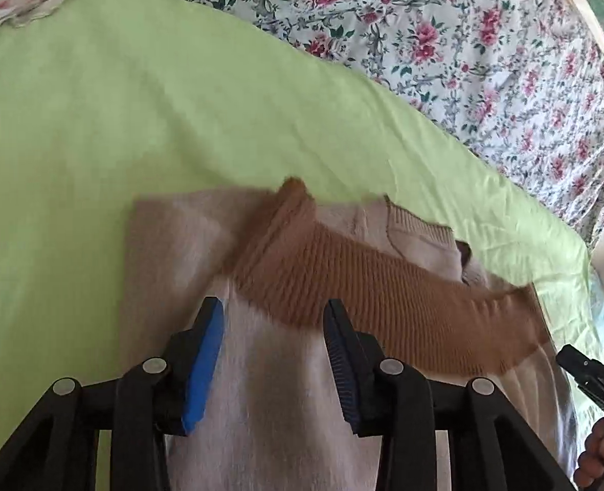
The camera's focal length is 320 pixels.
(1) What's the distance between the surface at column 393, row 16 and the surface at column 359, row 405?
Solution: 37.2 cm
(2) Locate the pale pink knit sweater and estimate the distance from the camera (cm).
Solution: column 280, row 434, 11.3 cm
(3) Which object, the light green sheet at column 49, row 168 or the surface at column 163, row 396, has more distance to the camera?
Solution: the light green sheet at column 49, row 168
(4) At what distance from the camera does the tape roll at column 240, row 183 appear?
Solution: The camera can't see the tape roll from here.
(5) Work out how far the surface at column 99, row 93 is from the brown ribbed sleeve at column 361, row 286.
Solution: 22.5 cm
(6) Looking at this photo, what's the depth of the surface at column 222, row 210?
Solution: 16.7 cm
